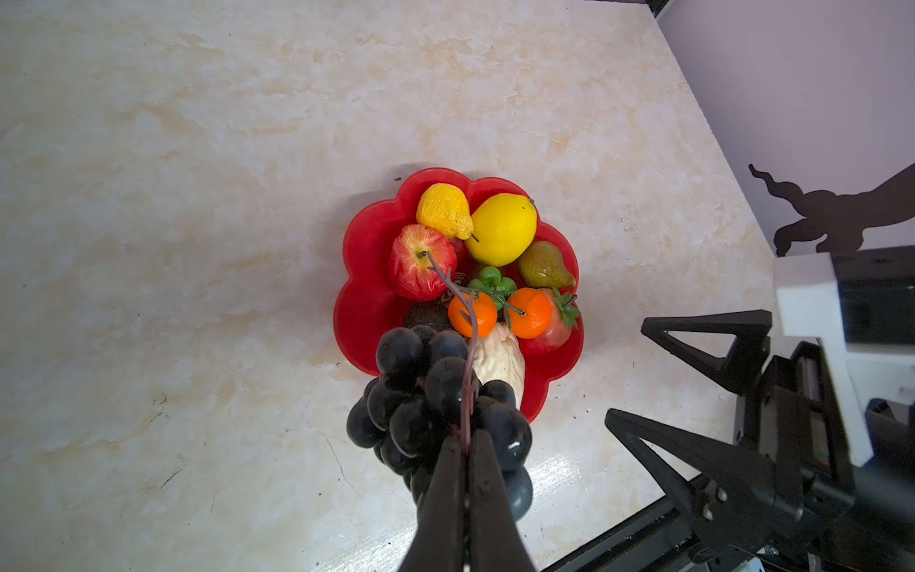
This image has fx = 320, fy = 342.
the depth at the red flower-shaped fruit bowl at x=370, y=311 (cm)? About 30.3 centimeters.
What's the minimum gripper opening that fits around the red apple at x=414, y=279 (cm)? About 6.0 centimeters.
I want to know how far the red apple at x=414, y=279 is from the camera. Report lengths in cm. About 29.3 centimeters.
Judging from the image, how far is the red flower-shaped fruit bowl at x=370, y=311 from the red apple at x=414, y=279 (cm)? About 5.3 centimeters.
